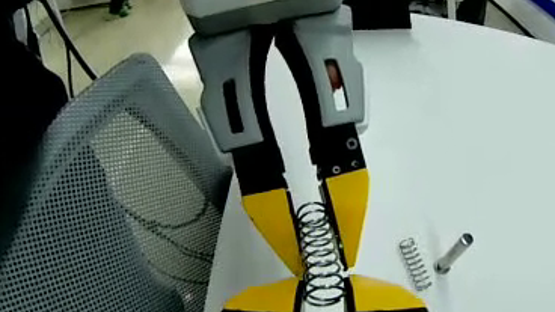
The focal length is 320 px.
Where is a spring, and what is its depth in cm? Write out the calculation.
Location: (320, 250)
Edge pixels: (300, 255), (338, 253)
Apparent span = sqrt((338 - 300)^2 + (255 - 253)^2) = 38 px
Physical span ≈ 1.7 cm
Depth = focal length * physical span / apparent span = 320 * 1.7 / 38 = 14.3 cm
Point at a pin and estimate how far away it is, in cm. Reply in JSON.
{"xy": [454, 255], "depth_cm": 24.8}
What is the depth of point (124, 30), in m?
2.314
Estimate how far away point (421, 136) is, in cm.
41.2
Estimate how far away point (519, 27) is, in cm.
309.0
